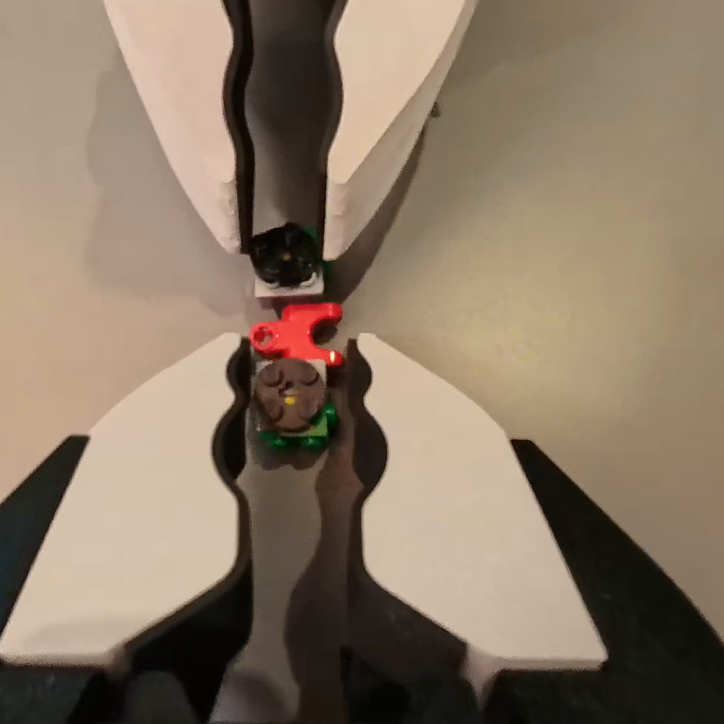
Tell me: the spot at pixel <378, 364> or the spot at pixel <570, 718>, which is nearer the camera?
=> the spot at pixel <570, 718>
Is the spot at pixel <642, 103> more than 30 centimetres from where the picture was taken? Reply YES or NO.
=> NO
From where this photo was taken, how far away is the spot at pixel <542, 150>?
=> 16.4 centimetres
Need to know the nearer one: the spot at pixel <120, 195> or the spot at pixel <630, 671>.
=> the spot at pixel <630, 671>
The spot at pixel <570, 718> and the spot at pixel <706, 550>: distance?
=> 9.6 centimetres
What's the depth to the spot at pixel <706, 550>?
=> 13.8 centimetres
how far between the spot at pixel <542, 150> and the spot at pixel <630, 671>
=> 13.7 centimetres
